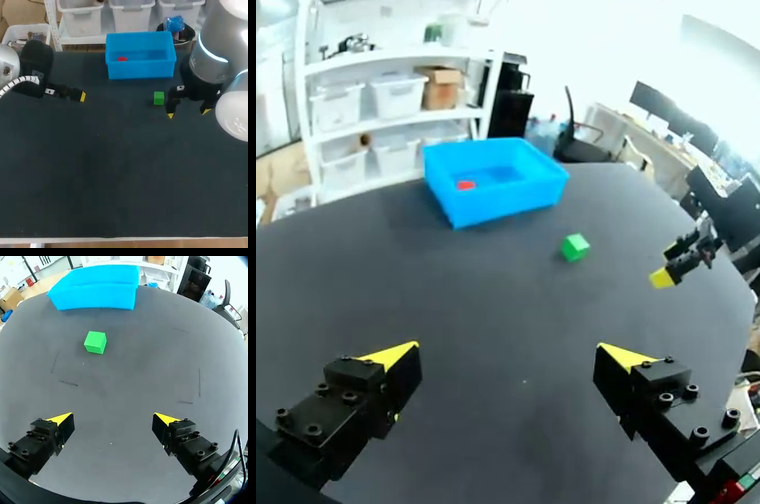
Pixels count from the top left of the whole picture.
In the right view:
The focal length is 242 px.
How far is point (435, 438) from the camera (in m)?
0.181
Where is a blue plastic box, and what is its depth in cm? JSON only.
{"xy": [509, 197], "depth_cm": 38.2}
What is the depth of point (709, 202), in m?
0.200
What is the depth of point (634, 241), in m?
0.458
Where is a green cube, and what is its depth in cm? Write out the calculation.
Location: (574, 247)
Opposite edges: (562, 259), (583, 237)
Size in the image = √((583 - 562)² + (259 - 237)²) = 30 px
Physical size ≈ 4.8 cm
Distance from the camera = focal length × physical size / size in the image = 242 × 4.8 / 30 = 38.7 cm
